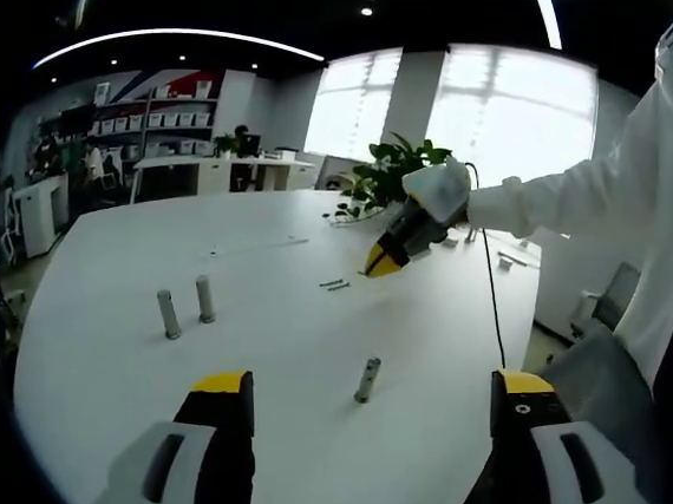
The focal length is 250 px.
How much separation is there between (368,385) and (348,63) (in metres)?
4.464

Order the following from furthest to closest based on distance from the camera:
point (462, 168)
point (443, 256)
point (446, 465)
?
point (443, 256) > point (462, 168) > point (446, 465)

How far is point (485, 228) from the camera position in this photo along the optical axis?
317mm

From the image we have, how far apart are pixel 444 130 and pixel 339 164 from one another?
1.253 m

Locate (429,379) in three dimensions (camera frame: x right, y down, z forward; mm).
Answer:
(117, 167, 279)

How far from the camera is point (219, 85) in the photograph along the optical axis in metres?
3.926

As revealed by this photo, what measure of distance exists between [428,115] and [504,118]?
0.873 metres

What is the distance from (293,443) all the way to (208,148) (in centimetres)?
521.1

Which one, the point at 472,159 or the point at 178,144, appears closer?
the point at 472,159

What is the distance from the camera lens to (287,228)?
72.2 centimetres

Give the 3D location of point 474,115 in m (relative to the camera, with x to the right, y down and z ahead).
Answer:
(1.368, -1.463, 2.025)

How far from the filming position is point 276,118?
15.734 ft

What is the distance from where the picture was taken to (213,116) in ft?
13.258

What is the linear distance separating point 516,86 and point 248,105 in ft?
16.128

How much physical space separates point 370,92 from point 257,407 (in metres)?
3.778

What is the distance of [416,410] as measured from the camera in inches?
9.18

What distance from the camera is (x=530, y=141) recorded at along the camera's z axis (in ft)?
5.429

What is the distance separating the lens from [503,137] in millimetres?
1851

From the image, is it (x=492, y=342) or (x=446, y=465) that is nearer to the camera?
(x=446, y=465)

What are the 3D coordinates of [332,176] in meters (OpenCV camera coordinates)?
(-0.045, -0.648, 2.080)

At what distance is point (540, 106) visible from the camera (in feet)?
4.861

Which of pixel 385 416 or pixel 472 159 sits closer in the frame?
pixel 385 416

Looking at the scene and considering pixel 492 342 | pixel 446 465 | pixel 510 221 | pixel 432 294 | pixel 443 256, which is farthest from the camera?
pixel 443 256
